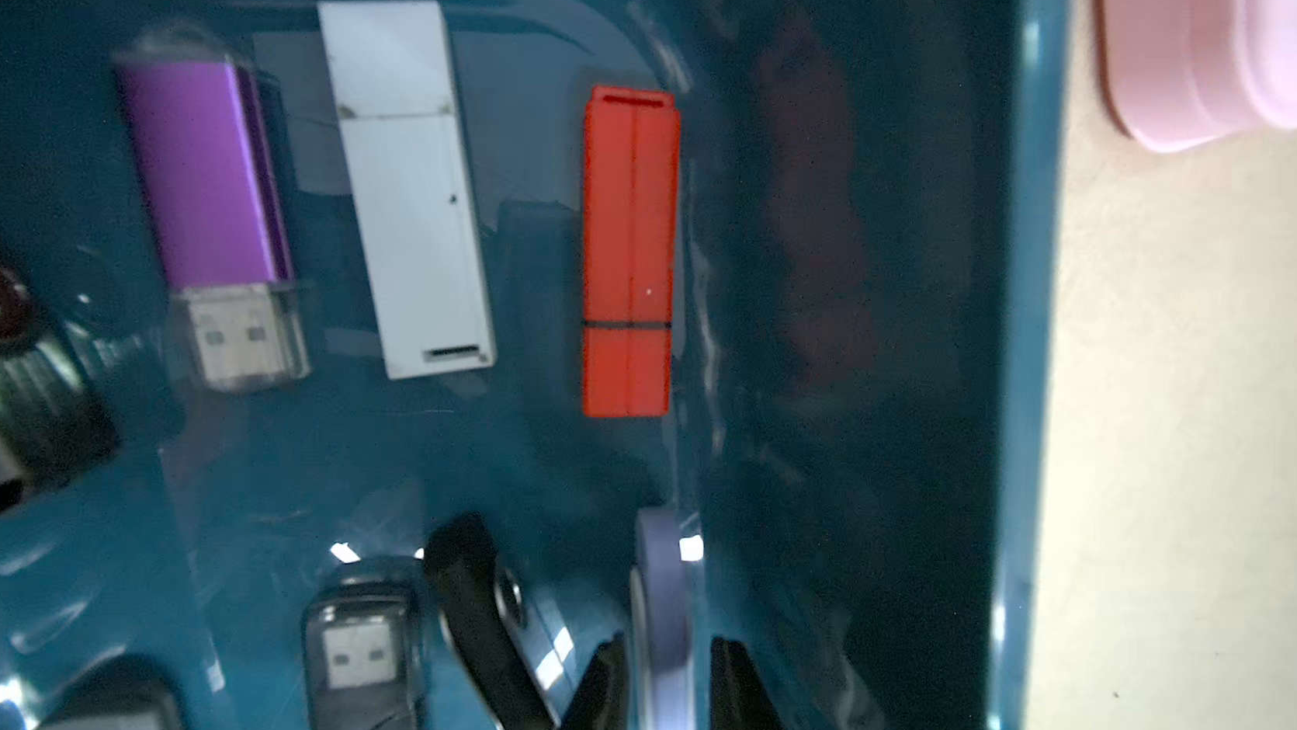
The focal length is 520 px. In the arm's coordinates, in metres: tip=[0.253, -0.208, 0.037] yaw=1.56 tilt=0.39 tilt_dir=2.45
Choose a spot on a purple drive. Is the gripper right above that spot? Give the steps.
Purple drive: at (211, 179)
Where the gripper would land: (680, 669)
Gap right in the image ~ -0.069 m
Gap up in the image ~ 0.080 m
Image right, in the arm's axes = (cos(yaw), sin(yaw)) = (cos(1.56), sin(1.56)) = (0.011, 1.000)
Image up, in the arm's axes = (-sin(yaw), cos(yaw)) = (-1.000, 0.011)
Move = gap right * image right + gap up * image up = -0.069 * (0.011, 1.000) + 0.080 * (-1.000, 0.011) = (-0.081, -0.068) m
New position = tip + move = (0.253, -0.208) + (-0.081, -0.068) = (0.172, -0.276) m
Length of the move = sqrt((-0.081)**2 + (-0.068)**2) = 0.106 m
Lined up (within 0.02 m)? 0.106 >= 0.02, so no
